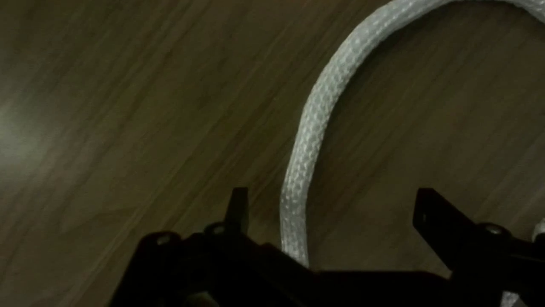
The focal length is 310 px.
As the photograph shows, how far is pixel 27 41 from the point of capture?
0.149m

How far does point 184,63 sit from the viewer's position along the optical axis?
15.7 centimetres

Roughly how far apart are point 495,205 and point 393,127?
0.084 meters

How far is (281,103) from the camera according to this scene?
16.6 cm

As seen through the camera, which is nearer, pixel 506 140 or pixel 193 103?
pixel 193 103

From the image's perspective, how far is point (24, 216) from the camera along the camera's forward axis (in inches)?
6.46

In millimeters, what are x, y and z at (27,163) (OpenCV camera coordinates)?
(-125, 4, 159)

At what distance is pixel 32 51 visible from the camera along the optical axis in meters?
0.150

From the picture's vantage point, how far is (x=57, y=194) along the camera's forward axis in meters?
0.163

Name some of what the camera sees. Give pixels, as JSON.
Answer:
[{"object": "rope", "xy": [316, 102]}]

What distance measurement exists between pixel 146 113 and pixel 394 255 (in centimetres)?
16.4

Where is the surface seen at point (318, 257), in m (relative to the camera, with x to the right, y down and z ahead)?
(0.026, 0.061, 0.184)

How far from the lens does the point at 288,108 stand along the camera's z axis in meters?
0.167

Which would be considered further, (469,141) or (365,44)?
(469,141)

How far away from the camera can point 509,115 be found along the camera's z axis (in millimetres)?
180

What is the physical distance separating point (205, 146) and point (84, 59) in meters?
0.071

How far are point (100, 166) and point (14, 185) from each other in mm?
44
